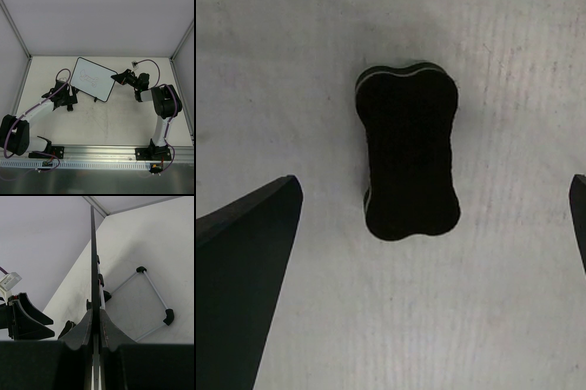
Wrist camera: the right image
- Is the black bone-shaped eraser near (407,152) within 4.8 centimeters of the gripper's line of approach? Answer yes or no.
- yes
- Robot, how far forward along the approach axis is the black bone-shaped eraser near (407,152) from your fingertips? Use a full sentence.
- In the gripper's forward direction, the gap from the tips to the black bone-shaped eraser near (407,152) measures 2.8 centimeters.
